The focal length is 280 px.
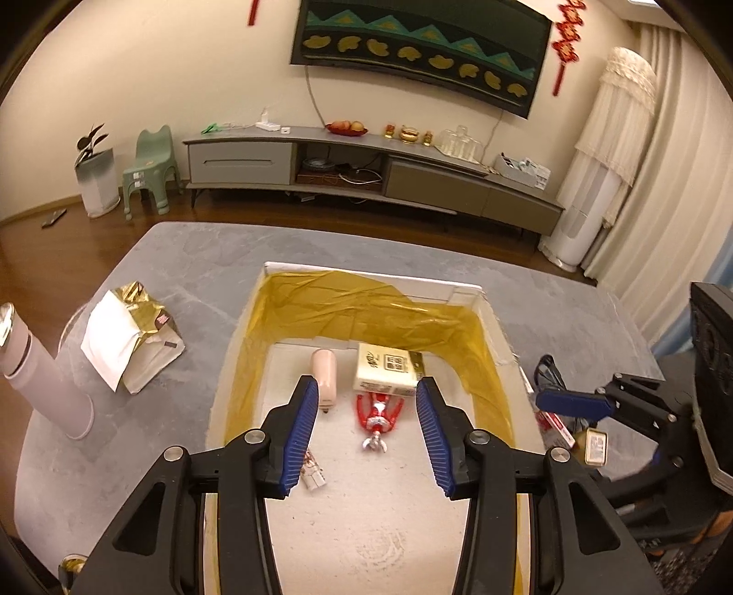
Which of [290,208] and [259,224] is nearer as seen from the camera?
[259,224]

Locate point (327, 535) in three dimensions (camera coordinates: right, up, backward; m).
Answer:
(-0.034, -0.201, -0.190)

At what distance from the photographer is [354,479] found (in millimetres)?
234

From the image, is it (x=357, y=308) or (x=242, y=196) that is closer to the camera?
(x=357, y=308)

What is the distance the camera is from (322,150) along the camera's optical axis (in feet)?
4.93

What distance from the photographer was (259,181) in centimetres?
130.8

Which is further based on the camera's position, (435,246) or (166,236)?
(435,246)

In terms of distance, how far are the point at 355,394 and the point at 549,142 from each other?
83.56 inches

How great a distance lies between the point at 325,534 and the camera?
190 mm

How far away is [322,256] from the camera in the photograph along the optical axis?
472mm

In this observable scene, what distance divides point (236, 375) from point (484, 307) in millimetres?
236

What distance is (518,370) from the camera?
202 millimetres

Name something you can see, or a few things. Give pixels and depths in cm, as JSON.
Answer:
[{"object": "box", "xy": [366, 305], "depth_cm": 28.7}, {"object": "tissue pack", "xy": [389, 375], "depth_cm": 28.1}]

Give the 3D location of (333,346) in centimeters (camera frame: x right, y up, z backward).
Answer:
(-3.8, -4.3, -33.0)

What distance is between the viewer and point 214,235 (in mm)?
472

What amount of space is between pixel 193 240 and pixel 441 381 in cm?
48.9

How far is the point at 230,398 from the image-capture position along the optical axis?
18.0 cm

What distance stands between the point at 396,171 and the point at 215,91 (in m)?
1.23
